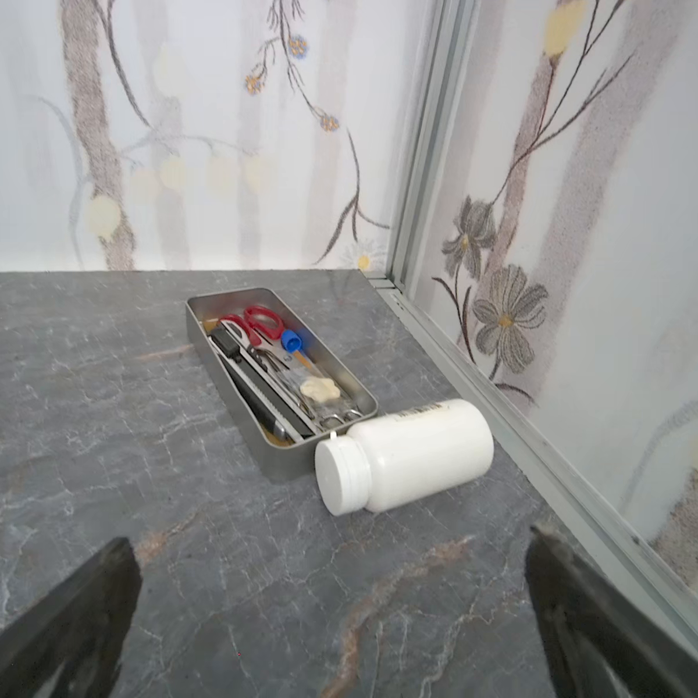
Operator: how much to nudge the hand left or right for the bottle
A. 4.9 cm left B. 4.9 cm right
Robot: B
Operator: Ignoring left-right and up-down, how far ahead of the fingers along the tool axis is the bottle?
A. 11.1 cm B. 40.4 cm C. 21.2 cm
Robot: A
